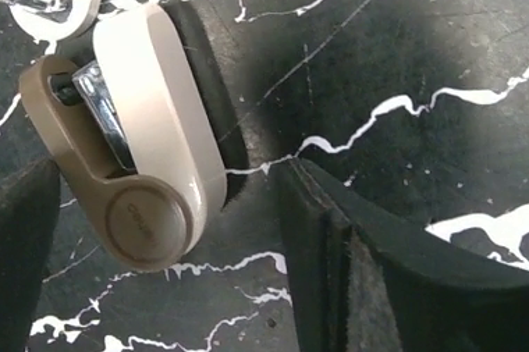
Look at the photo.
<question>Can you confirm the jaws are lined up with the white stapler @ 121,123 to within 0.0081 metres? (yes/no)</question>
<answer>no</answer>
